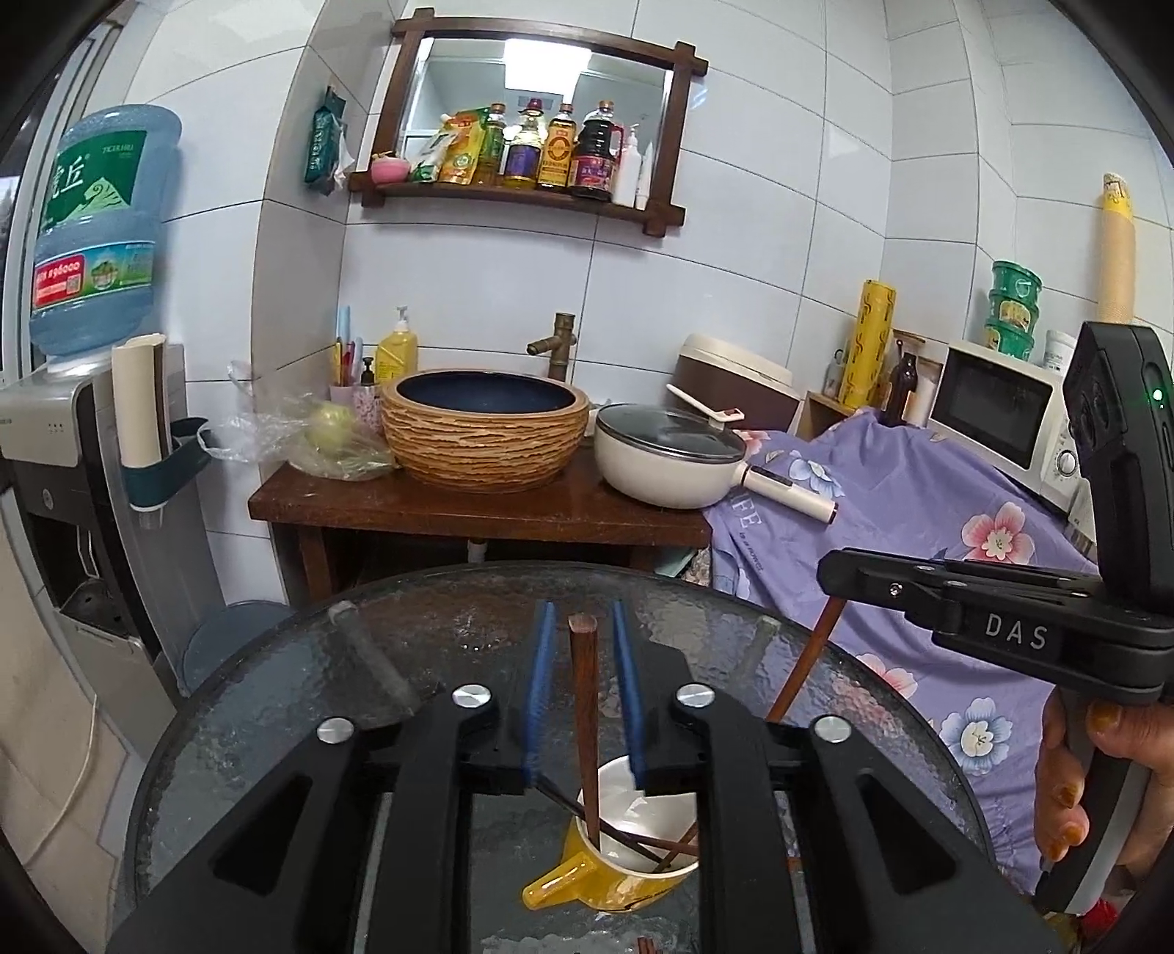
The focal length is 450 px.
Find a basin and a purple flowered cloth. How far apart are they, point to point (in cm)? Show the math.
Basin: at (483, 425), depth ≈ 65.0 cm
Purple flowered cloth: at (916, 529), depth ≈ 73.7 cm
Gap in the image plane ≈ 84.2 cm
Depth gap = 73.7 − 65.0 = 8.7 cm
Total distance = √(gap in the image plane² + depth gap²) = √(84.2² + 8.7²) = 84.6 cm
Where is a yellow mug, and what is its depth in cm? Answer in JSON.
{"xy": [616, 873], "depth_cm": 16.7}
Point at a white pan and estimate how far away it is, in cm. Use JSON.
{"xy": [668, 456], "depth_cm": 71.0}
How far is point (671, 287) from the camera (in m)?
1.024
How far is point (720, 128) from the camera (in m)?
0.841
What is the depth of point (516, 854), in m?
0.243
